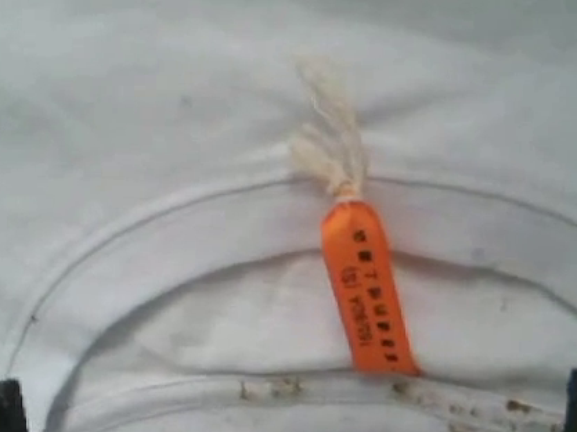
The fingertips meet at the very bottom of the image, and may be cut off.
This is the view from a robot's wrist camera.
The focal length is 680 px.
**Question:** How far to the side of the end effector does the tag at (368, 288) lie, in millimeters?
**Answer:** right by 16 millimeters

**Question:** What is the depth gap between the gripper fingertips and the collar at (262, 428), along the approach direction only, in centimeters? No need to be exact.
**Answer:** 5 centimeters

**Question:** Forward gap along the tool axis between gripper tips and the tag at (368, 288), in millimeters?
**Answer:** 30 millimeters

